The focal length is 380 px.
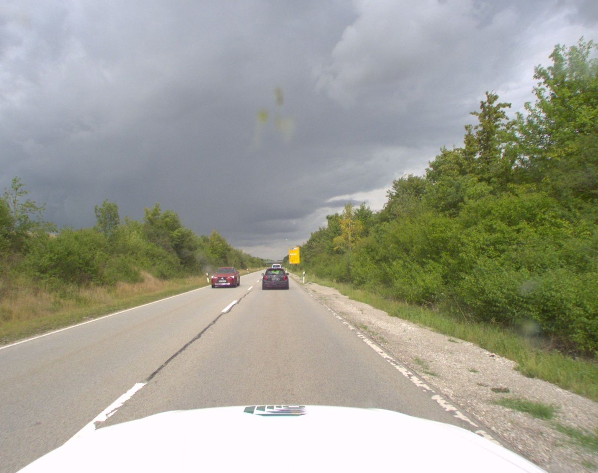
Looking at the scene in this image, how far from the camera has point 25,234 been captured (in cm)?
1765

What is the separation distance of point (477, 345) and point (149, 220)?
120 ft

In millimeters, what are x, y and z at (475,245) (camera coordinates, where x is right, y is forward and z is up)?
(5081, 11471, -308)

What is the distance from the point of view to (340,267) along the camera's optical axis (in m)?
31.5

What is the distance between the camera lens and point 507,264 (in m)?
9.47

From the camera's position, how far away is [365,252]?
87.4ft

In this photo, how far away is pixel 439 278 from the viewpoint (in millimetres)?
13186

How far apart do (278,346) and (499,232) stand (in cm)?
754

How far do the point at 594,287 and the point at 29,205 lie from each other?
2171 centimetres

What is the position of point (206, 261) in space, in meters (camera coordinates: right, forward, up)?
(-13.37, 52.29, -3.64)

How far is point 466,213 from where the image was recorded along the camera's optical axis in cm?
1447

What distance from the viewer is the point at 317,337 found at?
7.68 m

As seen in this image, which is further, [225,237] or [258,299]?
[225,237]

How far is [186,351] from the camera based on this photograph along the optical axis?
21.2ft

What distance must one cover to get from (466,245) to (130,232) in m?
31.5

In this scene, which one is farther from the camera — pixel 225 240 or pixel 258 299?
pixel 225 240

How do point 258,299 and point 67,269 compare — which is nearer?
point 258,299

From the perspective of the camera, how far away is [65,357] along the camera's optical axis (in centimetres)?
607

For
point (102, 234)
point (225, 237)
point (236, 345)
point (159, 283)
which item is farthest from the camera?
point (225, 237)

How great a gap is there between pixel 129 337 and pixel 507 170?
55.0 feet

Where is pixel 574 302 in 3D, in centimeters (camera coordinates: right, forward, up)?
(513, 744, -125)

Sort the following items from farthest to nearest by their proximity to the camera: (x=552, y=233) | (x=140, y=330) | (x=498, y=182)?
(x=498, y=182)
(x=552, y=233)
(x=140, y=330)

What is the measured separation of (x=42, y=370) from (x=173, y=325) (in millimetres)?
4033
